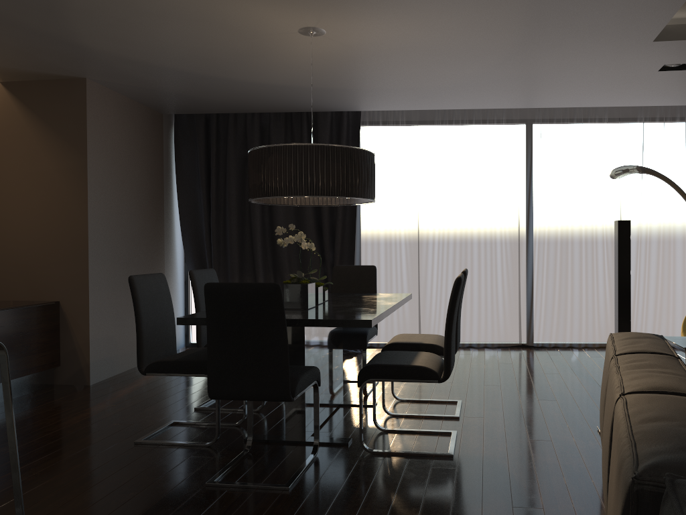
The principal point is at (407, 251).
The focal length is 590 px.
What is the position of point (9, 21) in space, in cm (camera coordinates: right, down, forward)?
(-241, -139, 357)

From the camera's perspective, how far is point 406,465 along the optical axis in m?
3.03

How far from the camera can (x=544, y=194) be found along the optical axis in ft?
21.0

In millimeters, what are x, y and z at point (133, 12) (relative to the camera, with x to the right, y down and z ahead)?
(-1603, -1398, 3448)

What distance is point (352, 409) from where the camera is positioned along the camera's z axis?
13.4 ft

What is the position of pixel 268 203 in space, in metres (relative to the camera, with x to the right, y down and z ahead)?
(-0.94, -0.33, 3.99)

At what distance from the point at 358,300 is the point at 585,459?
1709 millimetres

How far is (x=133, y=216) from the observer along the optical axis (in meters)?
5.51

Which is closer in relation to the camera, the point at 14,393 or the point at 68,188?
the point at 14,393

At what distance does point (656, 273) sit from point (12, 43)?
6067mm

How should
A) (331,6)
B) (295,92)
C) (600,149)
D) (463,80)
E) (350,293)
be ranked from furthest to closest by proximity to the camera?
(600,149) > (295,92) > (463,80) > (350,293) > (331,6)

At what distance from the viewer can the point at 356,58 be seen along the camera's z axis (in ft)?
14.2

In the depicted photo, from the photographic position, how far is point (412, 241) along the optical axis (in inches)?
254

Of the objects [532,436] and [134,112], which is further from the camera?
[134,112]

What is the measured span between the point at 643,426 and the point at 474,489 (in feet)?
4.66

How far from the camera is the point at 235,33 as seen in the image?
379 cm

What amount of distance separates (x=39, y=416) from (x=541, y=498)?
332 centimetres

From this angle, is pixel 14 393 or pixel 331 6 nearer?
pixel 331 6

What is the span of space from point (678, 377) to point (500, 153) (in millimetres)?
4602

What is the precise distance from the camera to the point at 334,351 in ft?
13.2

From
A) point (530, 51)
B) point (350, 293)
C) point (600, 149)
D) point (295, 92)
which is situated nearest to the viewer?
point (530, 51)

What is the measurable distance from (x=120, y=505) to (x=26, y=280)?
3.11 metres

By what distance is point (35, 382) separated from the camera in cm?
462
